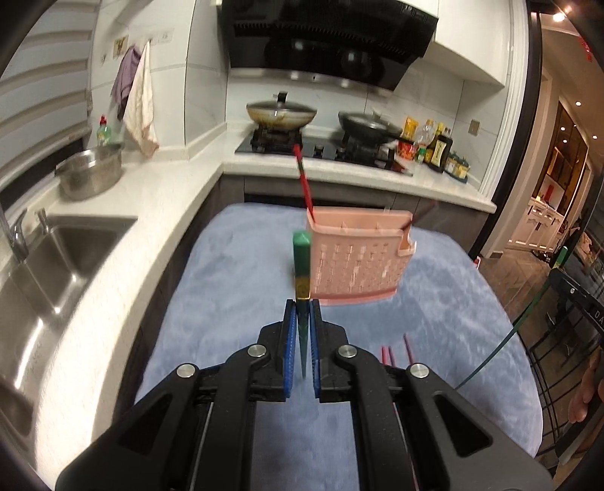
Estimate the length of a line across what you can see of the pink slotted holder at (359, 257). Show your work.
True size: about 16.3 cm
Opposite edges: (360, 208), (363, 302)
Size in the image = sqrt((363 - 360)^2 + (302 - 208)^2) = 94 px
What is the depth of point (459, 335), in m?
0.334
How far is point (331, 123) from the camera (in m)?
1.203
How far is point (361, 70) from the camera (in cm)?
91.3
